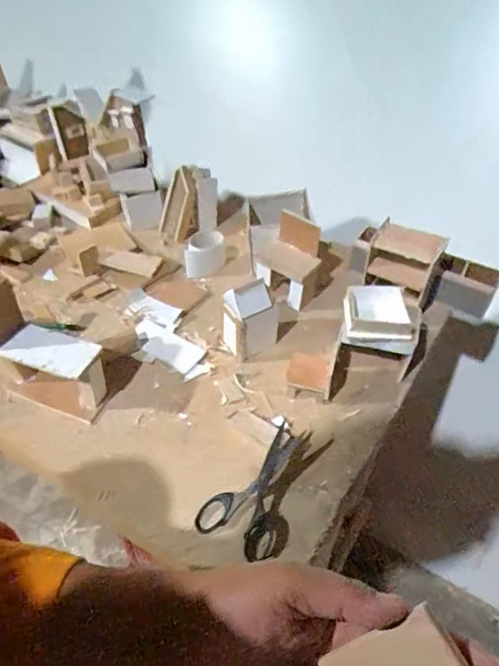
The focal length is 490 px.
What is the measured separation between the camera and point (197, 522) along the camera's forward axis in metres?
0.484

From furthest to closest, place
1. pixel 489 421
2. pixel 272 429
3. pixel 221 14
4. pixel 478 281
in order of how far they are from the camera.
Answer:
pixel 489 421
pixel 221 14
pixel 478 281
pixel 272 429

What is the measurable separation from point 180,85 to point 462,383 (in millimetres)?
856

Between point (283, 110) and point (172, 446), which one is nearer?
point (172, 446)

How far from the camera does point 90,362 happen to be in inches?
21.07

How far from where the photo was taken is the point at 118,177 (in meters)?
0.763

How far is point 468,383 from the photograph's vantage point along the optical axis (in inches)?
42.11

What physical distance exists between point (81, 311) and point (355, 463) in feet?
1.377

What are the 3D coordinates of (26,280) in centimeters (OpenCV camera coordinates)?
(-32.4, -7.5, 72.4)

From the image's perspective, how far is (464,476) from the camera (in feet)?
3.538

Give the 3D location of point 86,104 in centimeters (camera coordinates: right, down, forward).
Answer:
(-26.1, -36.2, 82.6)

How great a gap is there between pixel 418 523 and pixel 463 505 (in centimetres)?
10.7

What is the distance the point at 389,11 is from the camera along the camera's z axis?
0.915 meters

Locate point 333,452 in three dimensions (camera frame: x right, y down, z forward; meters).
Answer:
(0.093, 0.133, 0.541)

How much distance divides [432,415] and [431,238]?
1.994ft

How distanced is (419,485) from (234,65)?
0.965 meters

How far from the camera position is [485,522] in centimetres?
106.6

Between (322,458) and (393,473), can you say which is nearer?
(322,458)

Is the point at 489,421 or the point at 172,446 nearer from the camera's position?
the point at 172,446

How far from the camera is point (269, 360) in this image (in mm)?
635

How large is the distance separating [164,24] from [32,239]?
1.402ft

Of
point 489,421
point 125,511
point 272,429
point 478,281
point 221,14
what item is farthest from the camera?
point 489,421

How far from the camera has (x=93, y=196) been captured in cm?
79.3
